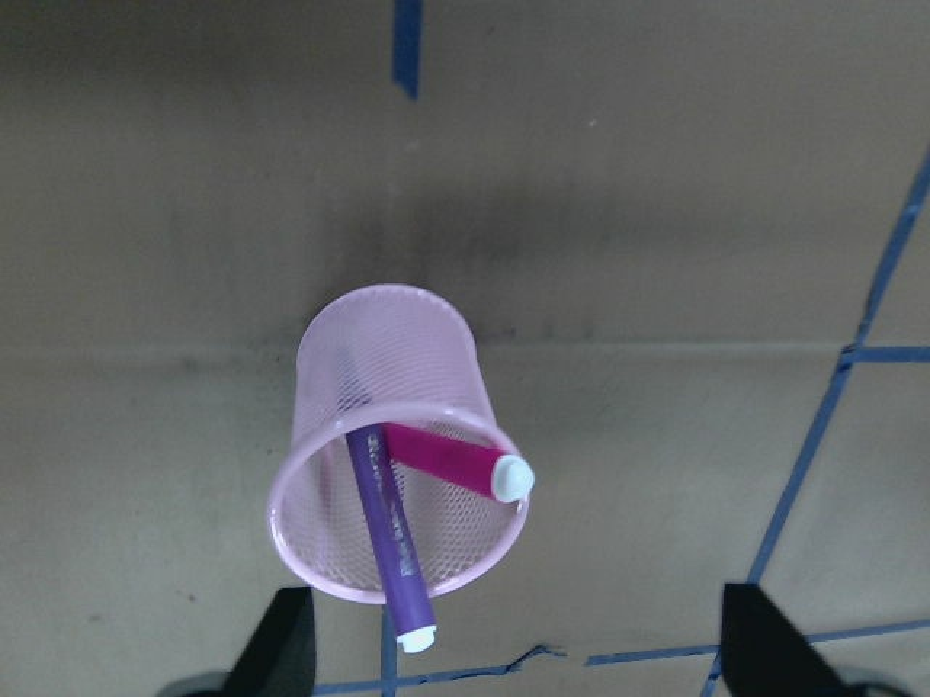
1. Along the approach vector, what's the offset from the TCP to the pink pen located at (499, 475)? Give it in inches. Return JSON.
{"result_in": 2.2}
